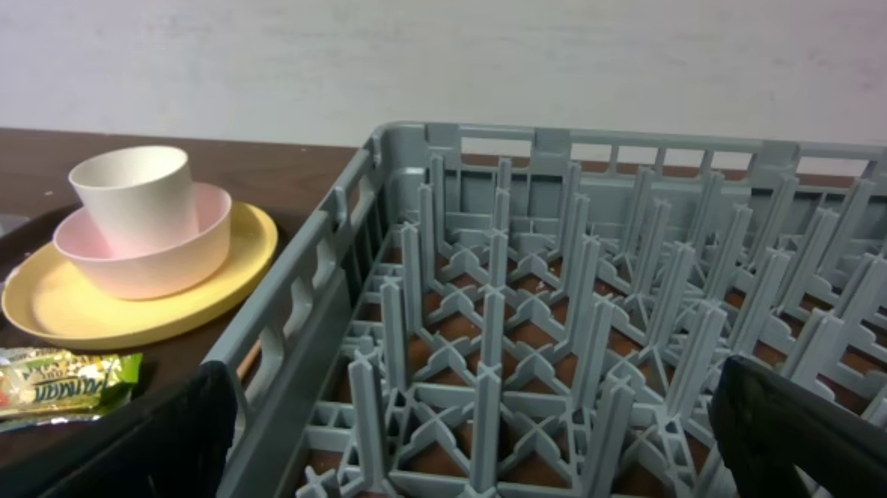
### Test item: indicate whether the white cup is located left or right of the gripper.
left

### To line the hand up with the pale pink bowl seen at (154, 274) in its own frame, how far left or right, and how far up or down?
220 millimetres left / 102 millimetres down

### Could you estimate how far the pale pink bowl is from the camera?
341 millimetres

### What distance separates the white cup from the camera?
331 millimetres

